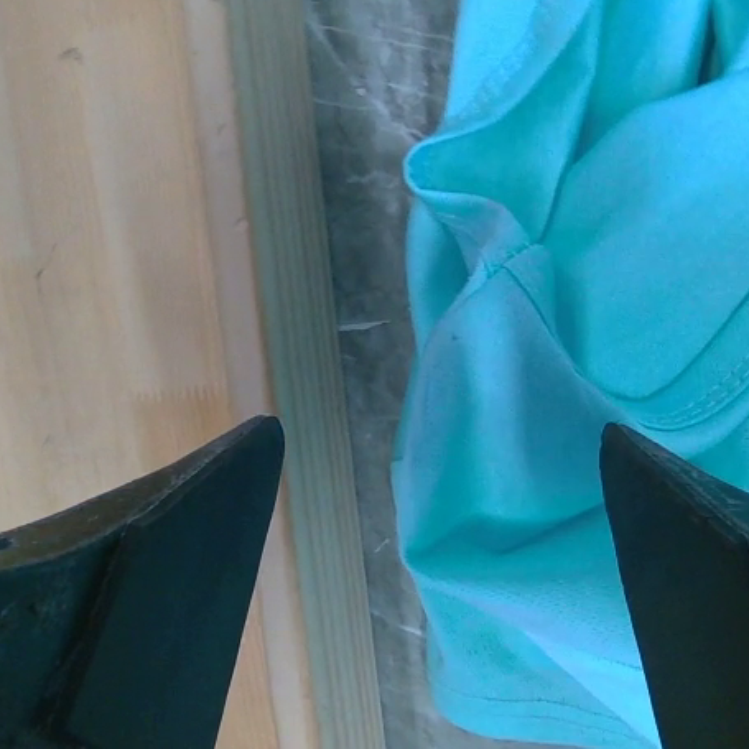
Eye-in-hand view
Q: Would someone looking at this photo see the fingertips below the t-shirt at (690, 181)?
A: Yes.
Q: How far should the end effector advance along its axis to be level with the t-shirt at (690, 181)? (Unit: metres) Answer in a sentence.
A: The forward distance from the fingertips along the gripper's pointing direction to the t-shirt is 0.05 m.
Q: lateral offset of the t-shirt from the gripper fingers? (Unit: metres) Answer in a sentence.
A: The off-center distance of the t-shirt from the gripper centerline is 0.06 m to the right.
